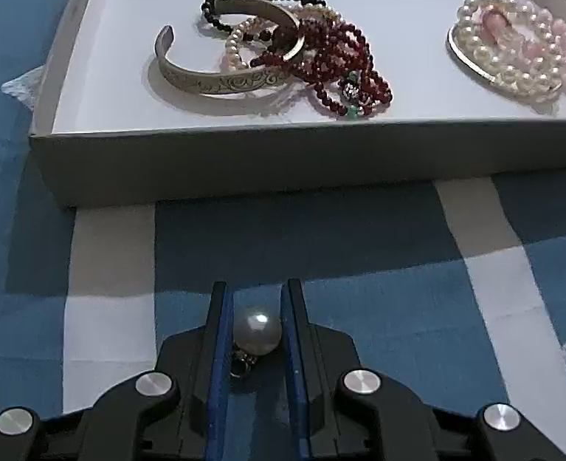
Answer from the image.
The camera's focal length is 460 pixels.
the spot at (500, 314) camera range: 0.14 meters
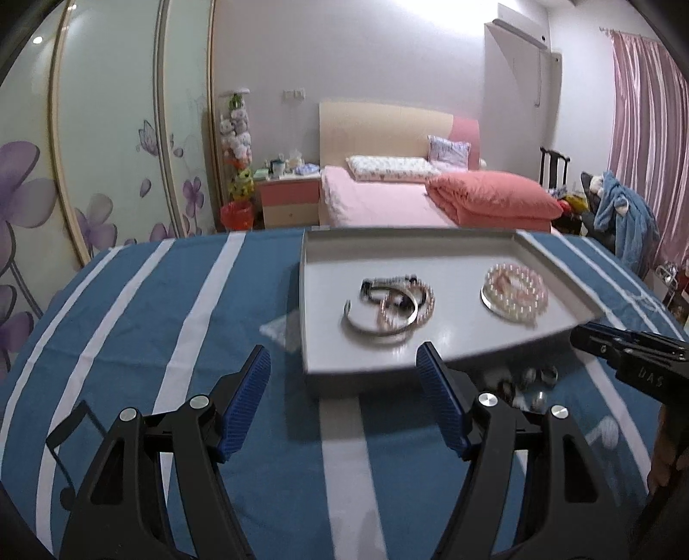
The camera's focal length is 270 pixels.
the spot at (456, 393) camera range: 0.08 meters
